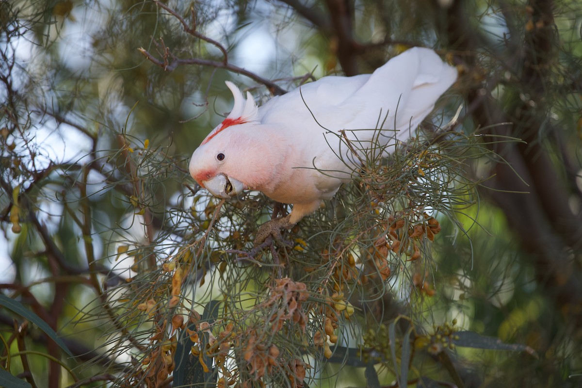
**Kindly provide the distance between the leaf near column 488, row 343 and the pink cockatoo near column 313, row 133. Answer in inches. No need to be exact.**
About 12 inches.

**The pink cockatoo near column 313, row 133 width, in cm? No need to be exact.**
About 12 centimetres.

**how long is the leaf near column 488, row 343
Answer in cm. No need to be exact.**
About 10 centimetres.

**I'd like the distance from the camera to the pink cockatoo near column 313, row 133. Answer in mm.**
About 949 millimetres.

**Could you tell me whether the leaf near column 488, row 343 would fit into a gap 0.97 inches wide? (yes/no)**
Yes.

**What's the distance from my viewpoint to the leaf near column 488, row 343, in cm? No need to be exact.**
About 94 centimetres.

